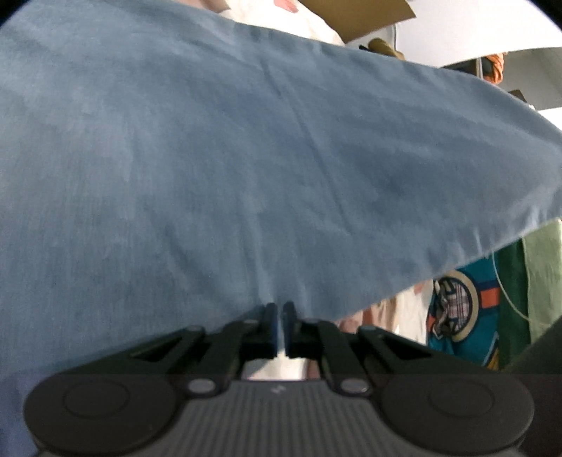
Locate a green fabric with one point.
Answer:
[541, 281]

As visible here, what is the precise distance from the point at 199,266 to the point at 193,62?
0.14 meters

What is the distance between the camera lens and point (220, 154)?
5.69 inches

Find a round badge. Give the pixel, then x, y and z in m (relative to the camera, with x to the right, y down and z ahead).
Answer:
(464, 309), at (0.382, 0.126, 0.421)

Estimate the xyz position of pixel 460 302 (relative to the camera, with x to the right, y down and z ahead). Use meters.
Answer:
(0.377, 0.113, 0.433)

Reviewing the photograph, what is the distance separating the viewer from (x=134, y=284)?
9.9cm

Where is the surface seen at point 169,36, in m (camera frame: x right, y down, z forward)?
(-0.076, -0.147, 0.125)

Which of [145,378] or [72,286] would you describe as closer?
[145,378]

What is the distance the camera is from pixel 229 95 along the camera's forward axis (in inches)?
6.09

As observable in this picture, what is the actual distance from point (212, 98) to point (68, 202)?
11.2 centimetres

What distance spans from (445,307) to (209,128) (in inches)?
21.32

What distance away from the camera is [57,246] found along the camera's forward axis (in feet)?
0.26

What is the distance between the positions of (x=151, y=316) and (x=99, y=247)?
37 mm

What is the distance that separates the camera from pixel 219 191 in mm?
139

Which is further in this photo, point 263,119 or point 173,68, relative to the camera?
point 263,119

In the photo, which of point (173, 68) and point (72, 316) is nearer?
point (72, 316)

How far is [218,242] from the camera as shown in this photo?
5.14 inches

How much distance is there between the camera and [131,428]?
38mm

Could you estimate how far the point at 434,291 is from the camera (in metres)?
0.49
